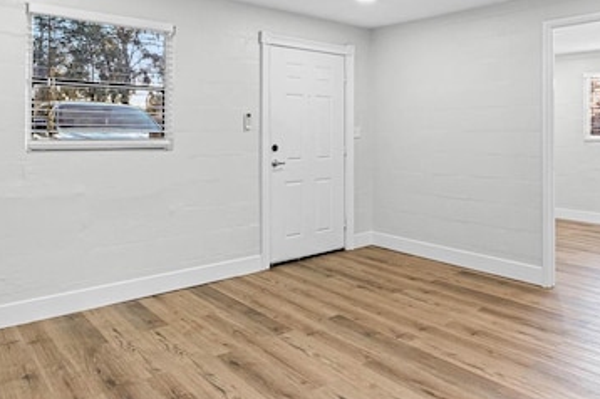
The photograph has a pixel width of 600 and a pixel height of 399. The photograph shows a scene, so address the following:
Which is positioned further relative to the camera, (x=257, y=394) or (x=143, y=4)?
(x=143, y=4)

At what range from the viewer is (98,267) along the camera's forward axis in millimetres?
3858

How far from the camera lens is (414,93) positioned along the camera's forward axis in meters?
4.97

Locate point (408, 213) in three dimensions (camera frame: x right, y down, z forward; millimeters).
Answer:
(1146, 141, 5202)

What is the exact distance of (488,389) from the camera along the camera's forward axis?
2469 mm

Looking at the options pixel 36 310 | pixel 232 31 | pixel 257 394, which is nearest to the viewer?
pixel 257 394

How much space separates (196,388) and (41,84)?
2264 millimetres

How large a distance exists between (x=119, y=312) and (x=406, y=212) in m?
2.85

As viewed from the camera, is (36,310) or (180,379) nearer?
(180,379)

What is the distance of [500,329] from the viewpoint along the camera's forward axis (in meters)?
3.19

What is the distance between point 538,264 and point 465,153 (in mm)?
1173

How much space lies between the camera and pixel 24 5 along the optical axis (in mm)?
3362

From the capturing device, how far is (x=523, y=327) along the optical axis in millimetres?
3195

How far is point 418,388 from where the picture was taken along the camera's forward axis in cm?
252

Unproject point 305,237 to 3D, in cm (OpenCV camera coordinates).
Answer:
(8, 36, 509)

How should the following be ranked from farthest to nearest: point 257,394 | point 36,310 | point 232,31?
1. point 232,31
2. point 36,310
3. point 257,394

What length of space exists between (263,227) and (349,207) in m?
1.14

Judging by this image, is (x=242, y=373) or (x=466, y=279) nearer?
(x=242, y=373)

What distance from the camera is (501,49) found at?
13.6 feet

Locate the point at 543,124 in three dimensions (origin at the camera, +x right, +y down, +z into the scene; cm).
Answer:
(201, -61, 388)

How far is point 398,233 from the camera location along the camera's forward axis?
534cm

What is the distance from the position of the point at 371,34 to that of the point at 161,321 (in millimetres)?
3612

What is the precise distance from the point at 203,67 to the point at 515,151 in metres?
2.74
